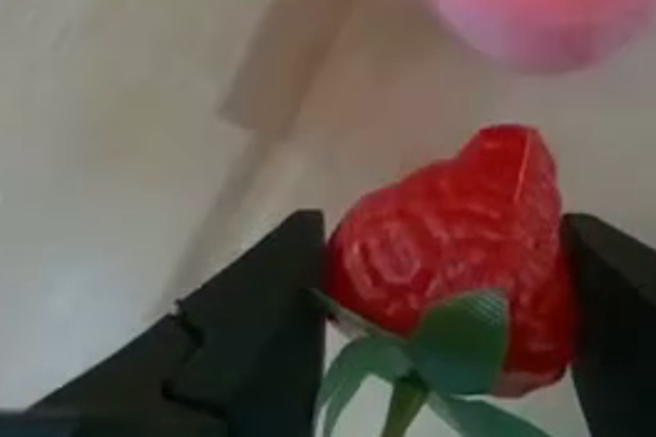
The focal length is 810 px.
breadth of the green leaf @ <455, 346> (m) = 0.011
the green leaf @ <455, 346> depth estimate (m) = 0.088
